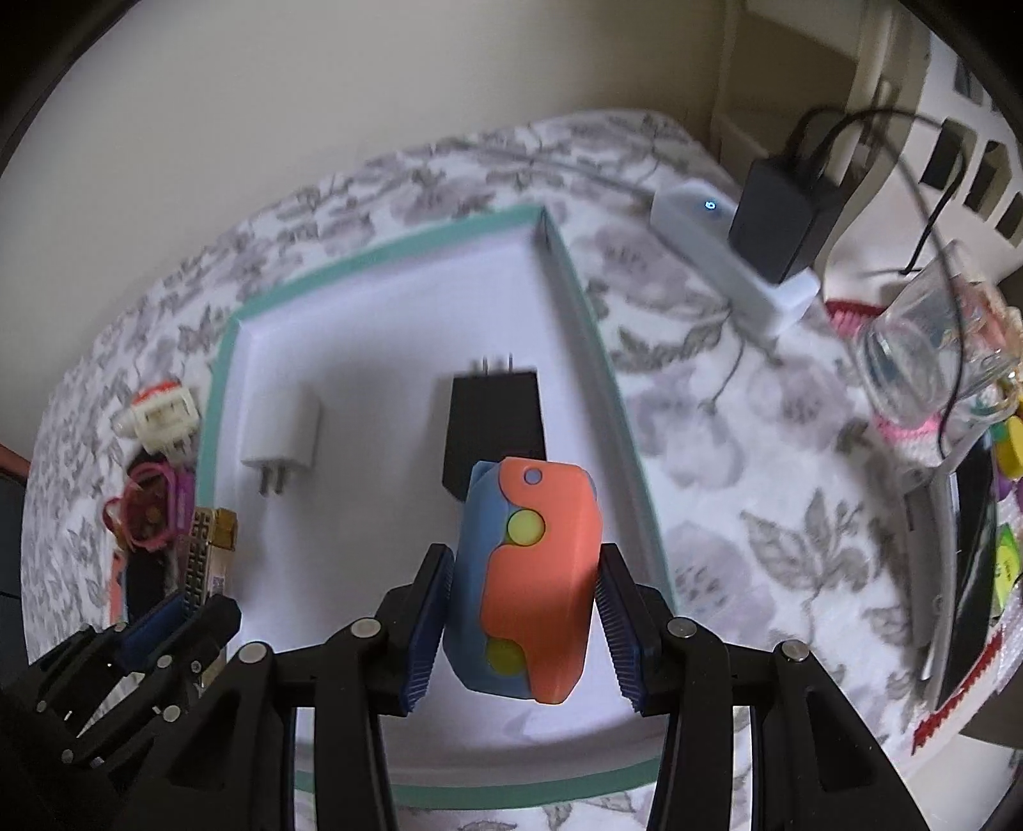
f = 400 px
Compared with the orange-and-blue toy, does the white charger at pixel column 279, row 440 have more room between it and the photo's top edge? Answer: no
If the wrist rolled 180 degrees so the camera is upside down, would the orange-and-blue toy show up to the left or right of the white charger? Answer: left
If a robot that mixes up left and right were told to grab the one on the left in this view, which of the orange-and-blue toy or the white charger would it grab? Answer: the orange-and-blue toy
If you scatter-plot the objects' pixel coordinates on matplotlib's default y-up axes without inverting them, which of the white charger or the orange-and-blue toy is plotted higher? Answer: the orange-and-blue toy
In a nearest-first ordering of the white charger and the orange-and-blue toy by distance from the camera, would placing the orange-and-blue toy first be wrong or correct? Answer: correct
